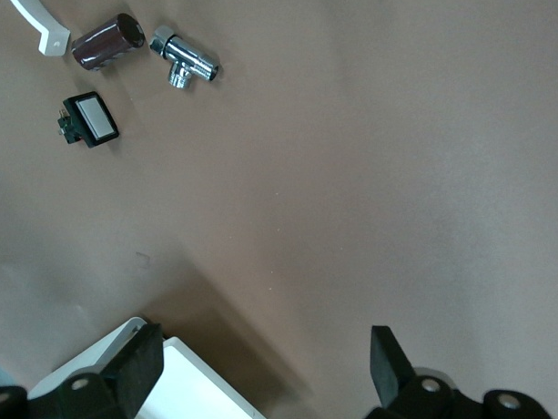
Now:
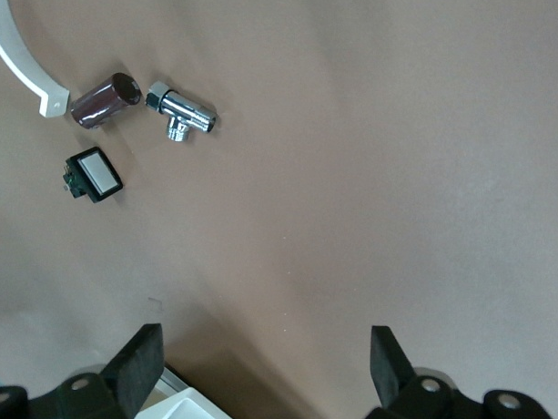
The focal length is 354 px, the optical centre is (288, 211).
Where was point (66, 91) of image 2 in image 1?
[67, 31]
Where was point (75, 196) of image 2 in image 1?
[69, 141]
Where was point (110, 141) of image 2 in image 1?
[109, 86]
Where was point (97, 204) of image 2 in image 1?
[92, 150]
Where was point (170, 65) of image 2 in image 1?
[177, 10]
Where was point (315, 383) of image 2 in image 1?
[295, 344]
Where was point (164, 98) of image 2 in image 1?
[168, 43]
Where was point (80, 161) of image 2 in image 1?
[78, 103]
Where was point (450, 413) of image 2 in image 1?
on the gripper
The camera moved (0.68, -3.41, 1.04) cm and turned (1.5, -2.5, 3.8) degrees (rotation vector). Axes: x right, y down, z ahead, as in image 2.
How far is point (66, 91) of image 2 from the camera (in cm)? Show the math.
Same point in image 1: (67, 31)
Lens distortion: small
With the camera's turn undone = (67, 31) rotated by (-1.5, 2.5, -3.8) degrees = (80, 61)
Disparity in y = 61 - 91 = -30 px
Pixels from centre = 61 - 211 = -150 px
Depth = (focal length * move down - pixels from centre * move ahead) / disparity = (354 * (-3.41) - (-150) * 1.04) / (-30) = (-1207.14 - (-156)) / (-30) = -1051.14 / (-30) = 35.0 cm
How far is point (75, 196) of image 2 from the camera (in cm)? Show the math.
Same point in image 1: (69, 141)
Lens distortion: small
With the camera's turn undone = (69, 141) rotated by (-1.5, 2.5, -3.8) degrees = (87, 166)
Disparity in y = 166 - 196 = -30 px
Pixels from centre = 166 - 211 = -45 px
Depth = (focal length * move down - pixels from centre * move ahead) / disparity = (354 * (-3.41) - (-45) * 1.04) / (-30) = (-1207.14 - (-46.8)) / (-30) = -1160.34 / (-30) = 38.7 cm
